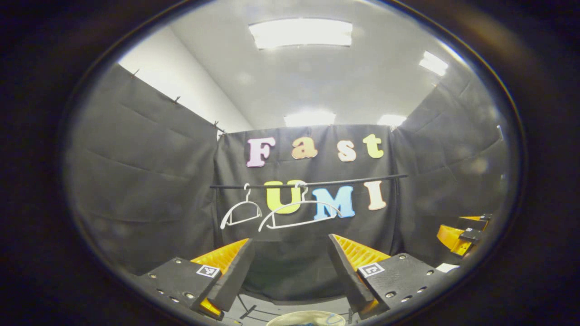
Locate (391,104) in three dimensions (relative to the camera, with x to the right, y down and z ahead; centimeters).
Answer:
(209.9, -140.4, 218.3)

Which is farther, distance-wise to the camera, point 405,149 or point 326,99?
point 326,99

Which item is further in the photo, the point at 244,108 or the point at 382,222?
the point at 244,108

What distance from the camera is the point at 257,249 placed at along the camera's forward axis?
3.345 ft

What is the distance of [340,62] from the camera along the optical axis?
1549 mm

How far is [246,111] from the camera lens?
3012 mm

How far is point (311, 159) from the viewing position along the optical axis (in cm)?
132.2

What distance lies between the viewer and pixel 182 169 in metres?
1.023

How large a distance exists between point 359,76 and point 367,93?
1.586ft

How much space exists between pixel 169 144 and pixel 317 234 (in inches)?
59.90

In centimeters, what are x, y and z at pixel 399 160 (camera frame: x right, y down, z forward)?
(88.9, -3.5, 92.1)

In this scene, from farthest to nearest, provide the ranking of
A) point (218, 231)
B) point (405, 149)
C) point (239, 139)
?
point (239, 139)
point (218, 231)
point (405, 149)

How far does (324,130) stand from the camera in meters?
1.357

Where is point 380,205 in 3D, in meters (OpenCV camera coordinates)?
(0.786, 0.396, 1.019)

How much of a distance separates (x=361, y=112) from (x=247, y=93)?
246.4cm

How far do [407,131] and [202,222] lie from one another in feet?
6.742

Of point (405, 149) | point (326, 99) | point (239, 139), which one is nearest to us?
point (405, 149)

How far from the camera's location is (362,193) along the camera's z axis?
1.119 meters

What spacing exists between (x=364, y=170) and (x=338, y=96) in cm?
207.1

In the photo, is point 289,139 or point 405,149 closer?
point 405,149

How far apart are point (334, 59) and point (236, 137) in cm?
189.7

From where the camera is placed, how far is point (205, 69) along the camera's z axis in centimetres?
159.2

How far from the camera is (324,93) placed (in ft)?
7.823
